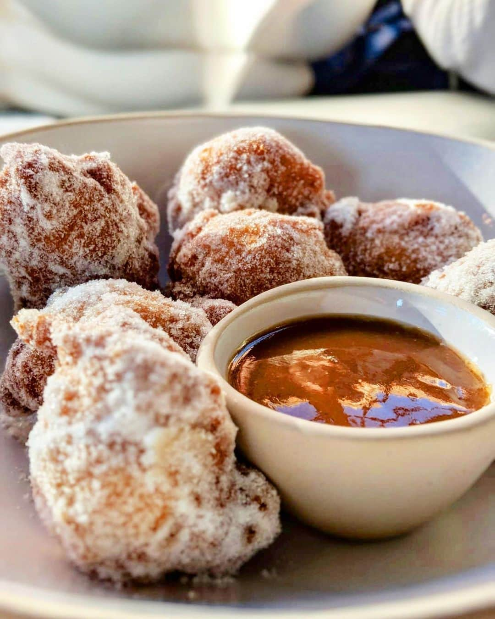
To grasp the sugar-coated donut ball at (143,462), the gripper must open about 4.0 cm.
